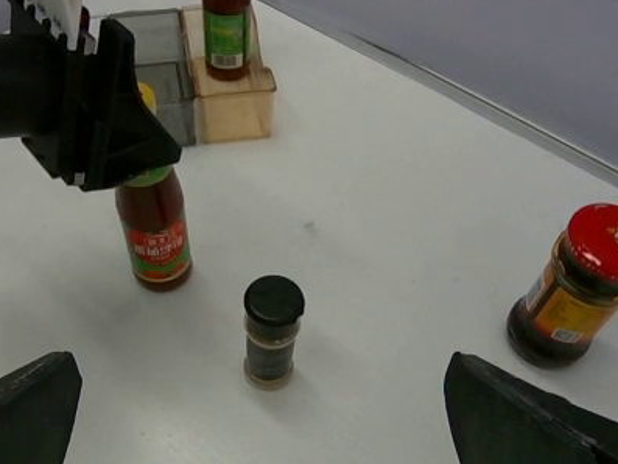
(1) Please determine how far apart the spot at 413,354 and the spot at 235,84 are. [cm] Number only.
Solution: 37.6
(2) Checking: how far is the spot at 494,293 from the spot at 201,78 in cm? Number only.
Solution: 40.0
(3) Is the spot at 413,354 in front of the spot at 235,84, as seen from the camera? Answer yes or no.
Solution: Yes.
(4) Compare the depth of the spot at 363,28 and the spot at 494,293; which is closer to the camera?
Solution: spot at 494,293
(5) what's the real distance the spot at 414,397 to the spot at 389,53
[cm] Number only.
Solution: 47.1
